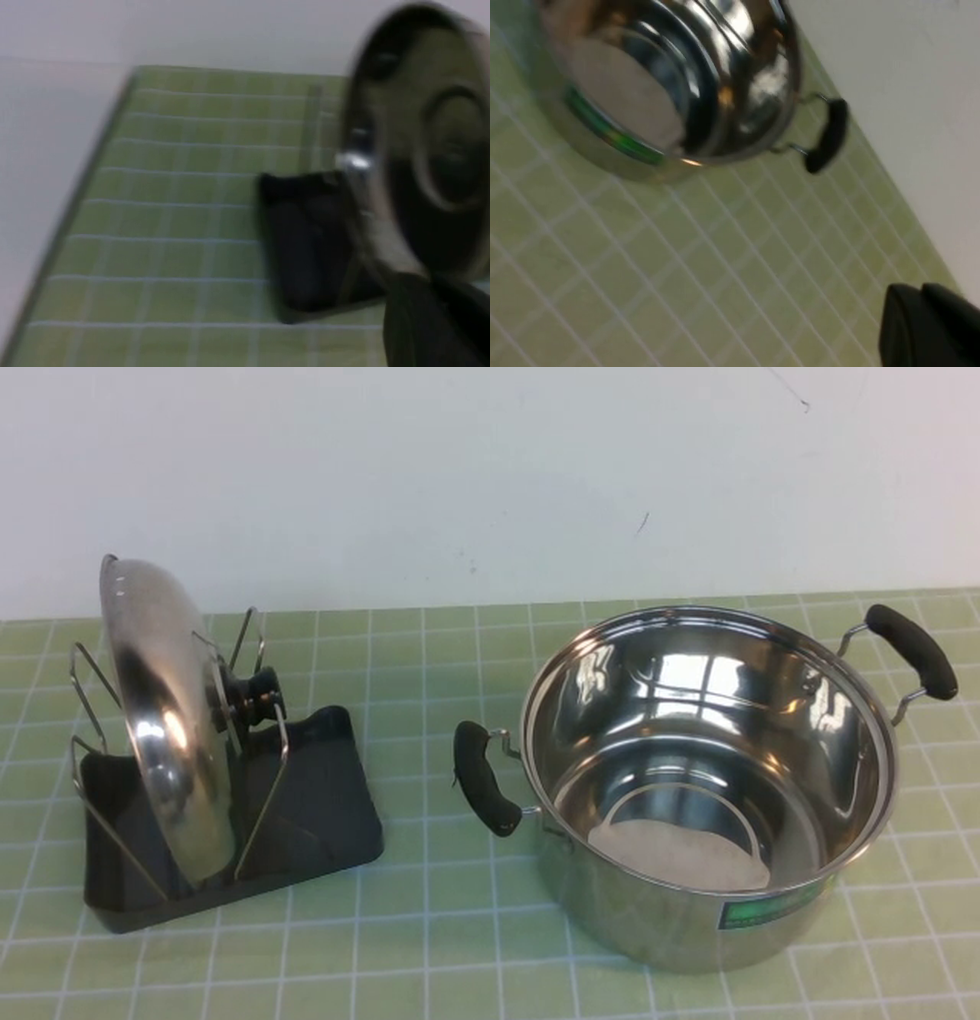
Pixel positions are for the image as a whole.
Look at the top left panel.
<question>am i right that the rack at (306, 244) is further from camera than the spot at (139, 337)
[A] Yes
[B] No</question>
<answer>A</answer>
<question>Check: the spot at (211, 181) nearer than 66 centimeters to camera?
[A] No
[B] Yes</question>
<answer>B</answer>
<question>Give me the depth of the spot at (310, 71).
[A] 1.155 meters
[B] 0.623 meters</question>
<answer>B</answer>
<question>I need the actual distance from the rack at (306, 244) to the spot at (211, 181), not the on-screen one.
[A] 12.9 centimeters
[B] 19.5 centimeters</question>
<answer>A</answer>
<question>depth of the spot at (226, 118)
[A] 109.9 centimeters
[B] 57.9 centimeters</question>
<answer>B</answer>
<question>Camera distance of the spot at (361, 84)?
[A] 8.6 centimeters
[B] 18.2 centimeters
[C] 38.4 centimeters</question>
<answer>C</answer>
